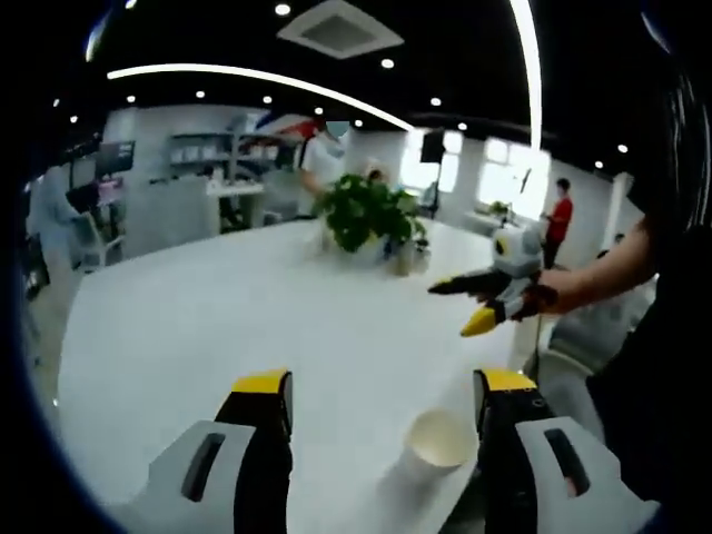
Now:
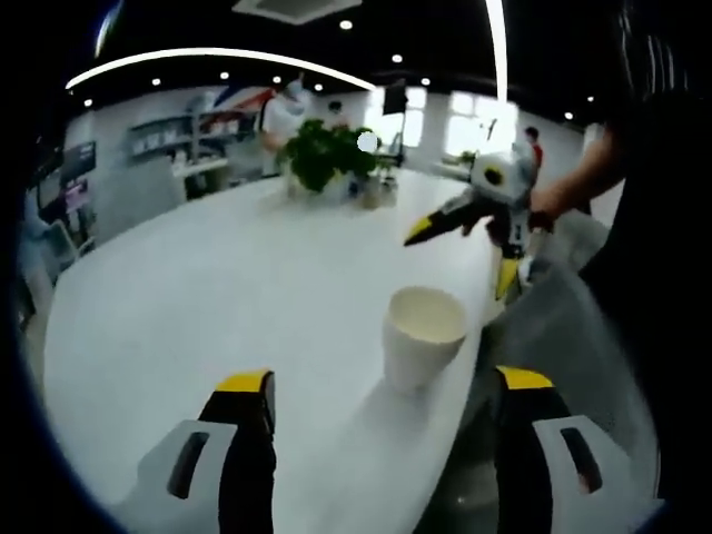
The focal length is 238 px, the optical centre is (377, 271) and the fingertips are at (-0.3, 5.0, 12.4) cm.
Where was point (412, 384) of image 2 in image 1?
[419, 479]
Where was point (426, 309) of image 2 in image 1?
[440, 435]
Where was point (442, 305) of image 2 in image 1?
[453, 432]
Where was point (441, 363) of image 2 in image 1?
[444, 473]
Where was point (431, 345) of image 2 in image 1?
[436, 466]
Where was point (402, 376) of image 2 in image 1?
[413, 469]
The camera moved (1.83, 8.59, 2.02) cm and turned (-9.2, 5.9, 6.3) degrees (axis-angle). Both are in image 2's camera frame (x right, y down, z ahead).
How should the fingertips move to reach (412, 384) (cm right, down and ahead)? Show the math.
Match in image 1: (419, 479)
Lens distortion: too large to triangulate
Estimated depth ≈ 21.3 cm
Right of the camera ≈ 3.4 cm
Down from the camera ≈ 11.1 cm
Offset = (right, down, depth) - fingertips = (3.4, 11.1, 21.3) - (-0.3, 5.0, 12.4) = (3.7, 6.1, 8.9) cm
If I closed now, would that point be between the fingertips? no
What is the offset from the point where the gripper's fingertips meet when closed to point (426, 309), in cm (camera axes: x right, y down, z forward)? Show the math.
Match in image 1: (440, 435)
Lens distortion: too large to triangulate
Estimated depth ≈ 19.8 cm
Right of the camera ≈ 4.2 cm
Down from the camera ≈ 3.3 cm
Offset = (right, down, depth) - fingertips = (4.2, 3.3, 19.8) - (-0.3, 5.0, 12.4) = (4.5, -1.7, 7.4) cm
If I closed now, would that point be between the fingertips? no
